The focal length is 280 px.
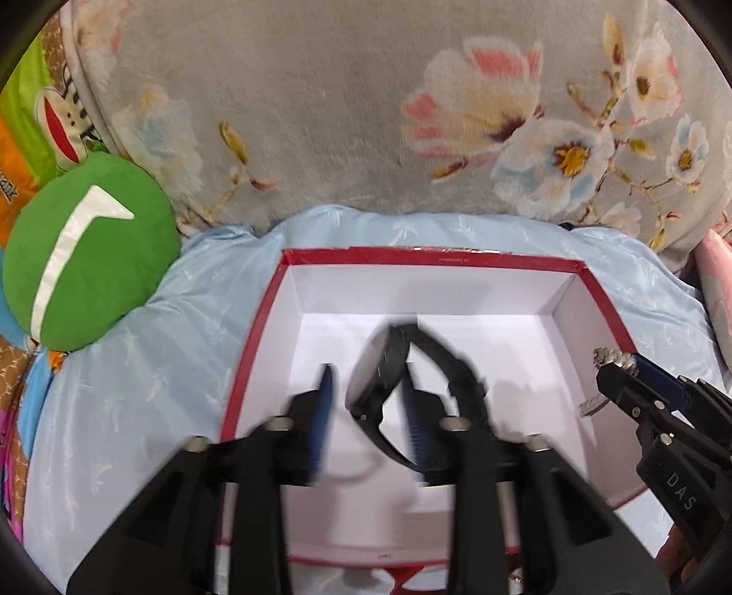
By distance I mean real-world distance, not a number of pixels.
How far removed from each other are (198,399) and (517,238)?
1.420 feet

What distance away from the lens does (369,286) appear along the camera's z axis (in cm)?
28.3

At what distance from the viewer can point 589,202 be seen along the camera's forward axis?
366mm

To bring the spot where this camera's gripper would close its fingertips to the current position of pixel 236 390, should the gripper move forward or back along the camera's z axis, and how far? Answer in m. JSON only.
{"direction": "forward", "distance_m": 0.029}

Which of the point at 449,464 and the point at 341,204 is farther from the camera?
the point at 341,204

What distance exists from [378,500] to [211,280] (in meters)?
0.317

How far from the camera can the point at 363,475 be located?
0.196m

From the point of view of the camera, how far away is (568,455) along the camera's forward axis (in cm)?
18.6

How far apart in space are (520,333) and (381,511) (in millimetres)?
239

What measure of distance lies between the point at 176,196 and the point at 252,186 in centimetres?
14.9

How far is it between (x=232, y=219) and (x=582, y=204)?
0.607 m

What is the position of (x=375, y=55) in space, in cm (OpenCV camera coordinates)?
(1.0, -25.7, 21.7)

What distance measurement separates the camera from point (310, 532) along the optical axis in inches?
6.42

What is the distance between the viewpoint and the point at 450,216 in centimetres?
37.5

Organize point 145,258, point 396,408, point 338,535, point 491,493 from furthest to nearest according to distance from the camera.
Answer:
point 145,258 → point 396,408 → point 338,535 → point 491,493

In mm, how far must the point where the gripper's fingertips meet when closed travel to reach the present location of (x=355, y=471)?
127

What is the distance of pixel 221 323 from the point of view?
11.51 inches

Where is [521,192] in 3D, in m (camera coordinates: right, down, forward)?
(0.242, -0.162, 0.368)

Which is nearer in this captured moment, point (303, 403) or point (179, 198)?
point (303, 403)

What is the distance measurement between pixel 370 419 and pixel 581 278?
0.949 feet

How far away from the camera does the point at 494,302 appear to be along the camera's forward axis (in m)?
0.292

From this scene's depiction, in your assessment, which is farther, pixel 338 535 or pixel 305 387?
pixel 305 387

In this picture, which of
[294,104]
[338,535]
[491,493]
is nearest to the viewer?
[491,493]

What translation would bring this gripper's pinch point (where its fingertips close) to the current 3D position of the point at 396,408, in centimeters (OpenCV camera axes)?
(2.7, 6.4, 10.4)

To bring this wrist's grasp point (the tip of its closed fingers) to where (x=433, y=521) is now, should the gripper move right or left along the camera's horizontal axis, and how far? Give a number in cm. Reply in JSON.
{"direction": "right", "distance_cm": 5.4}

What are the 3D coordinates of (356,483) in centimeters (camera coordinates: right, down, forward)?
(-0.8, 15.0, 19.1)

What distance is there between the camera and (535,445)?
6.0 centimetres
